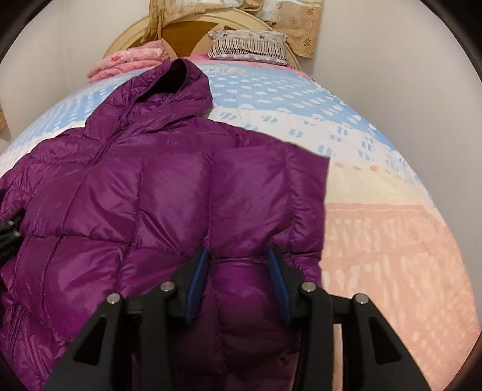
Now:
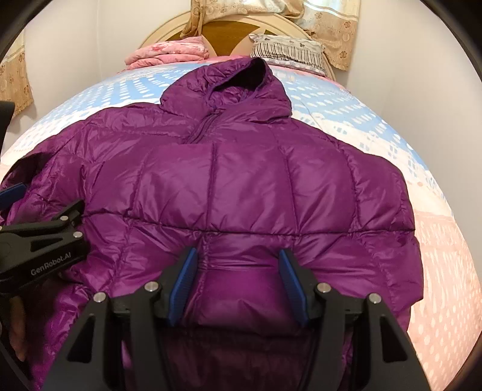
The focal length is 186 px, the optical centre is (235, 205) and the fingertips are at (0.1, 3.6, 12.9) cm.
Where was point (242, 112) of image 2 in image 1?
[141, 123]
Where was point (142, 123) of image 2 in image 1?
[64, 152]
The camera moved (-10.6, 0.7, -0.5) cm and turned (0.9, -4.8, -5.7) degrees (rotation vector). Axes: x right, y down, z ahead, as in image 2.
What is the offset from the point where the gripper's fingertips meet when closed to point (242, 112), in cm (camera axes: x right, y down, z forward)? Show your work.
Same point in image 1: (141, 123)
Lens distortion: too large to triangulate
Depth by eye ≈ 23.0 cm
Right of the camera ≈ 0.9 cm
Down from the camera ≈ -12.6 cm
From the fingertips = (right, down, depth) - fingertips = (0.9, -12.6, 23.0) - (0.1, 3.6, 12.9) = (0.8, -16.2, 10.1) cm
Between the fingers? no
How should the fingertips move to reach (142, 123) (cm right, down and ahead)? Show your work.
Same point in image 1: (64, 152)
Lens distortion: too large to triangulate
Depth by eye ≈ 20.1 cm
Right of the camera ≈ -12.1 cm
Down from the camera ≈ -10.6 cm
From the fingertips = (right, down, depth) - fingertips = (-12.1, -10.6, 20.1) - (0.1, 3.6, 12.9) = (-12.2, -14.2, 7.2) cm
Between the fingers? no
